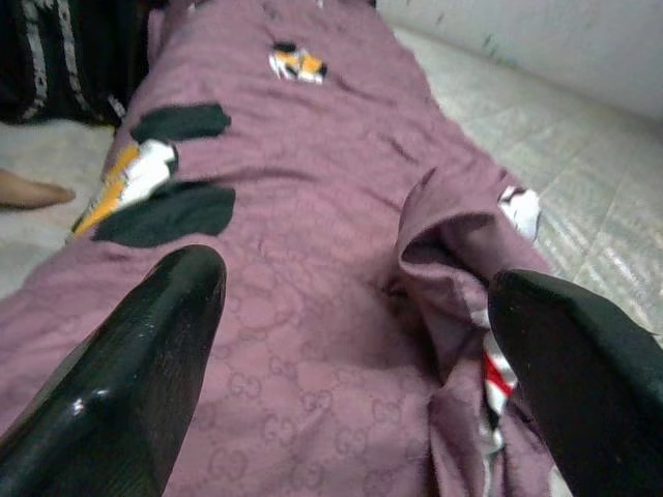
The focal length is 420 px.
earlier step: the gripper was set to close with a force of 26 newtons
<question>Camera distance of the bunched blanket near <342, 259>? (in centimetres)</question>
<answer>31.8</answer>
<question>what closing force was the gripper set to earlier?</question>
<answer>26 newtons</answer>
<question>From the camera's point of view, is the point at <51, 44> more than 220 cm away? Answer yes or no.</question>
<answer>No</answer>
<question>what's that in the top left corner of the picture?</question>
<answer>it's something black with light patterned strips on it, maybe a bag.</answer>
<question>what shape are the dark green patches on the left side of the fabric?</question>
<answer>they're elongated, roughly oval shapes.</answer>
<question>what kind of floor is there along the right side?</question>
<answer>it looks like a pale tiled floor.</answer>
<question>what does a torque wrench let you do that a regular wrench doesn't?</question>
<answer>it lets you tighten a bolt to a specific torque.</answer>
<question>Estimate how far from the lens the point at <338, 124> is. (in centimetres)</question>
<answer>52.1</answer>
